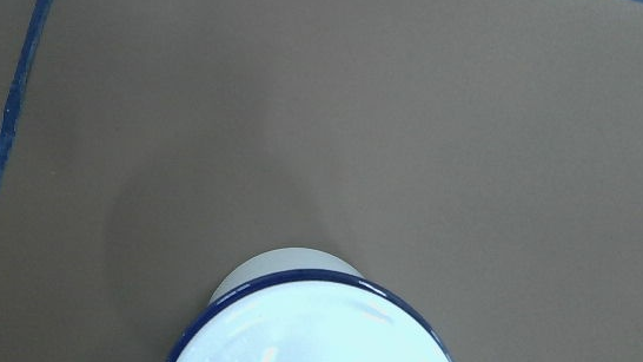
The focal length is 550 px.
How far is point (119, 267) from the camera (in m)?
0.29
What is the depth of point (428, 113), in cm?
29.6
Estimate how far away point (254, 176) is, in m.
0.29
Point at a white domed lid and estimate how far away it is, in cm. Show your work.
Position in the image: (324, 340)
Opposite edges: (183, 336), (436, 336)
Apparent size = 436 - 183 = 253 px
Physical size ≈ 8.6 cm
Depth = focal length * physical size / apparent size = 550 * 8.6 / 253 = 18.7 cm
